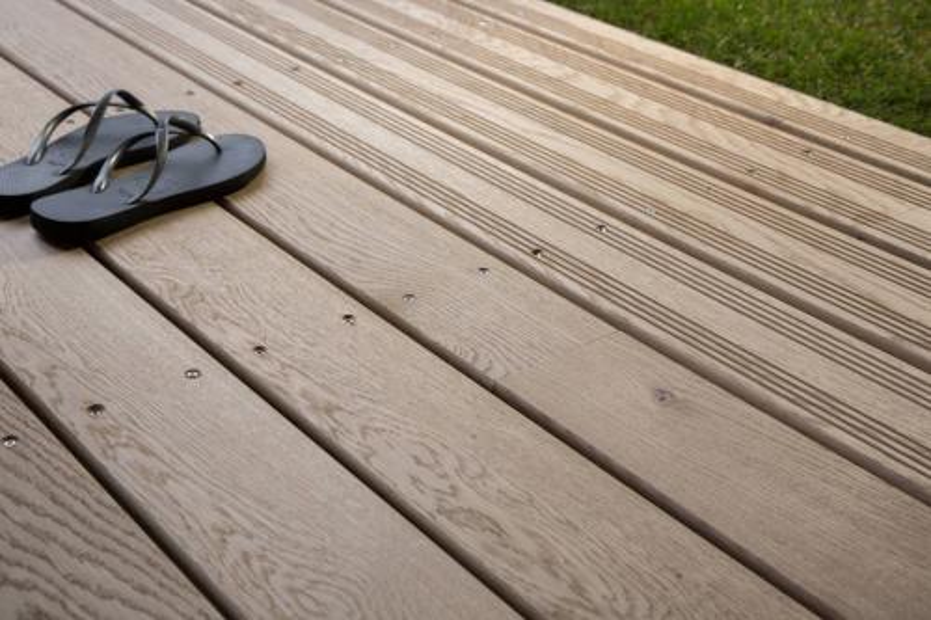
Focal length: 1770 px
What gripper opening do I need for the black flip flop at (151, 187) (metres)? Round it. Looks like 0.08 metres.
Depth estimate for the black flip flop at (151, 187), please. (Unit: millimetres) Roughly 1743 millimetres from the viewpoint.
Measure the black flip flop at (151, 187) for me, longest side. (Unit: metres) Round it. It measures roughly 0.24 metres.
